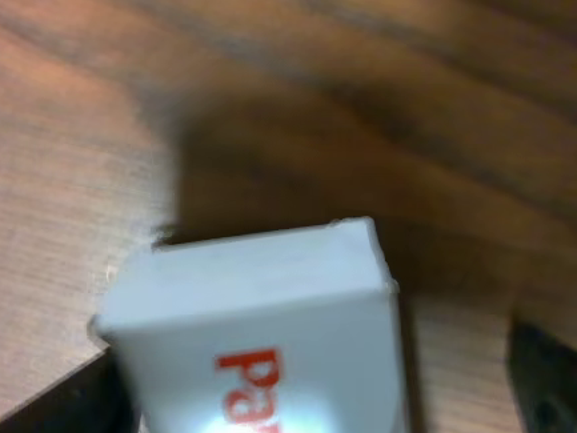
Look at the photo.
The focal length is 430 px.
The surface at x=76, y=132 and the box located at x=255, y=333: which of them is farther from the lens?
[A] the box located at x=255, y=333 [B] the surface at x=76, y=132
B
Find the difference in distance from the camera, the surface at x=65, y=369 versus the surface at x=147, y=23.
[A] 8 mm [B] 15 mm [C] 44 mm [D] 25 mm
D
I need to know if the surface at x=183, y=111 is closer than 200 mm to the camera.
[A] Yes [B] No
A
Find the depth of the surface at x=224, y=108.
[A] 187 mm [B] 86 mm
B
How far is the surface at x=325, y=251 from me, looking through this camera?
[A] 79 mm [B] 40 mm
A
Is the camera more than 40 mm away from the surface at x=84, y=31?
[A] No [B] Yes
B
